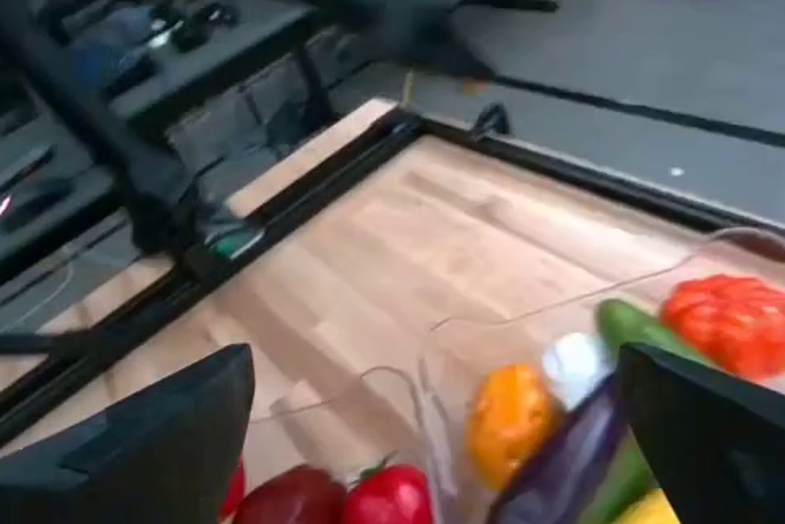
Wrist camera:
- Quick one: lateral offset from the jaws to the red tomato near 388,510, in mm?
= left by 15
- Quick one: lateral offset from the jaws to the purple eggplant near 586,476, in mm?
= right by 102
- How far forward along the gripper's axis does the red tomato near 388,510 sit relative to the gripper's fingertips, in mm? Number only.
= 168
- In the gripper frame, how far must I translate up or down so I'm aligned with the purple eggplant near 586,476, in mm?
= down by 163
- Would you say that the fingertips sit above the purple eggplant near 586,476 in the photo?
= yes
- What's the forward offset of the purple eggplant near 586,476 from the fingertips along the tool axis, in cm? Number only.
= 15.3
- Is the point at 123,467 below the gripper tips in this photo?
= yes
